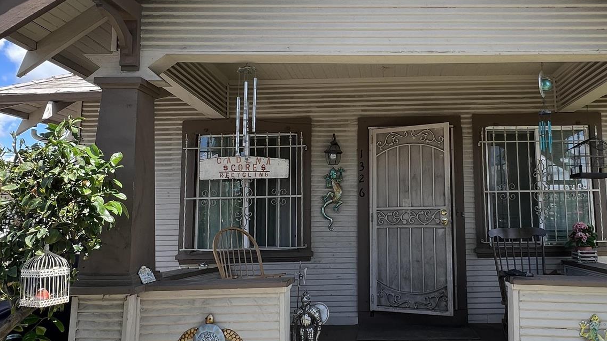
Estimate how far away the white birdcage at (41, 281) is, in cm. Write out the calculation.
Endpoints: (46, 247), (46, 307)
Real size ≈ 34.8 cm
Apparent size = 307 - 247 = 60 px
Focal length ≈ 550 px
Depth = focal length * real size / apparent size = 550 * 34.8 / 60 = 319.0 cm
